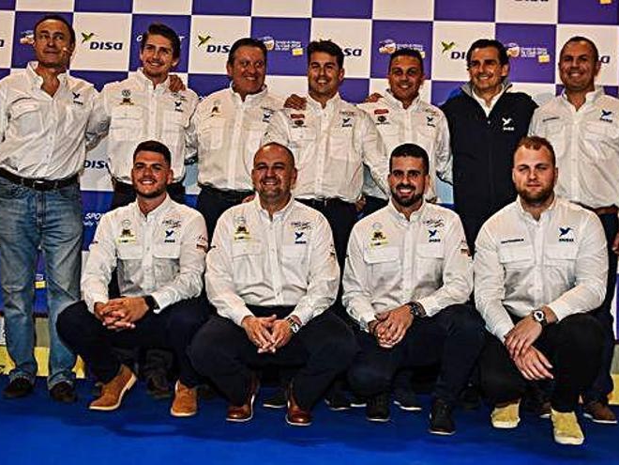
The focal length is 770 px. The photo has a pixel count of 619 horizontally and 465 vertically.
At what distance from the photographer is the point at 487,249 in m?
3.71

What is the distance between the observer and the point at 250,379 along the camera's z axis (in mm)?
3588

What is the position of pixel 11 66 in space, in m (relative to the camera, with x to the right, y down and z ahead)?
(-1.98, -1.11, 5.17)

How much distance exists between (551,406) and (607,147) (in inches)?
63.4

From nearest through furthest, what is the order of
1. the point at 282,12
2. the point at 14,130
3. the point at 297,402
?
the point at 297,402
the point at 14,130
the point at 282,12

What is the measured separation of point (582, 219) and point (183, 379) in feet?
6.73

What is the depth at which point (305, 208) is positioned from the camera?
13.0 ft

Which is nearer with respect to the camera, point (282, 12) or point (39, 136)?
point (39, 136)

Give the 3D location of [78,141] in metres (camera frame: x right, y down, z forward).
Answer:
(-1.29, -0.51, 4.33)

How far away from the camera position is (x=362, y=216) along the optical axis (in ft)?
15.6

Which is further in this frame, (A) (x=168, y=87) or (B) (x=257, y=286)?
(A) (x=168, y=87)

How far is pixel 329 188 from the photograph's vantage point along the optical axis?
4.37m

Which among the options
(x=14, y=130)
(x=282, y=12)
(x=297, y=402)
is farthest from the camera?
(x=282, y=12)

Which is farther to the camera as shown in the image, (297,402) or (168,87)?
(168,87)

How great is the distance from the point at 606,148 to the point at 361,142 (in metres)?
1.36

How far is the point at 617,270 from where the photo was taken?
4.74m

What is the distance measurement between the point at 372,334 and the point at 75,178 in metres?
1.90

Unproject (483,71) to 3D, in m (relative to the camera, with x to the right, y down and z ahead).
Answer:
(0.99, -0.91, 4.37)

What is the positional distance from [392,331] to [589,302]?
0.91 meters

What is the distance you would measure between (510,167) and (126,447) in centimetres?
258

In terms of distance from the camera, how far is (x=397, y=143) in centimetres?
449

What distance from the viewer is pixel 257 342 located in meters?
3.43

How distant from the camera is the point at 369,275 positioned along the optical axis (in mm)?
3872
